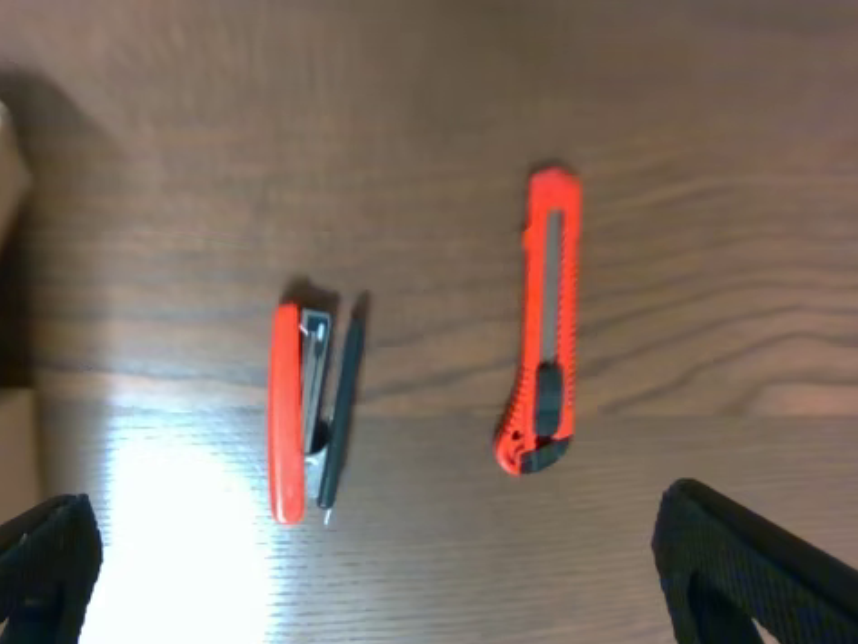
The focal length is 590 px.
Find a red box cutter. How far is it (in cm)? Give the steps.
Location: (536, 427)
Edges: (529, 473), (568, 173)
Size in the image = √((568 − 529)² + (473 − 173)²) = 303 px
Actual size ≈ 14.7 cm
Depth = focal length × actual size ÷ size in the image = 590 × 14.7 ÷ 303 = 28.6 cm
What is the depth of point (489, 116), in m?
0.277
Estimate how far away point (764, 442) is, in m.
0.309
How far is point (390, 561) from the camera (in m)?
0.304
